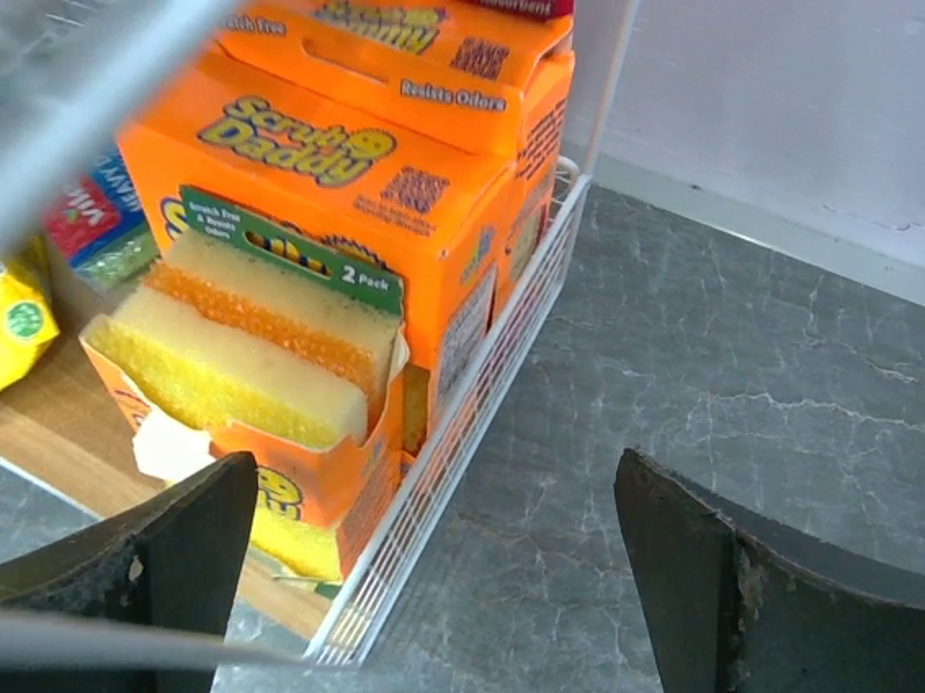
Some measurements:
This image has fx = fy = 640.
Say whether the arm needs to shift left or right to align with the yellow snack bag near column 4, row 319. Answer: I'd say left.
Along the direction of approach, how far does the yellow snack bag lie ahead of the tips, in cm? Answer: Close to 12 cm.
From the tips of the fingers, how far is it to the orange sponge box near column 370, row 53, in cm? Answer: About 10 cm from the orange sponge box near column 370, row 53.
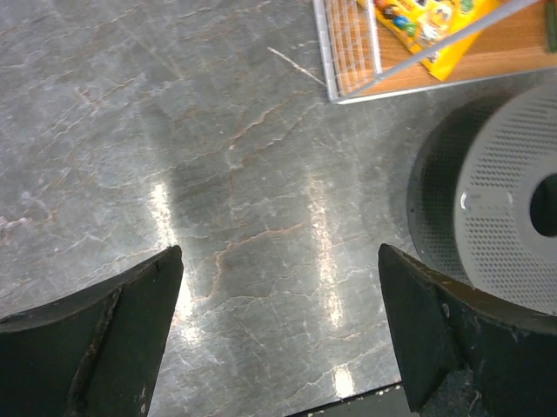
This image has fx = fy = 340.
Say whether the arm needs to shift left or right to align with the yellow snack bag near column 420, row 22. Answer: I'd say right.
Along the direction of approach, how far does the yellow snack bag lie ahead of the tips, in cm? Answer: Close to 20 cm.
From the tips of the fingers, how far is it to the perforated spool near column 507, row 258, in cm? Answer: About 23 cm from the perforated spool near column 507, row 258.
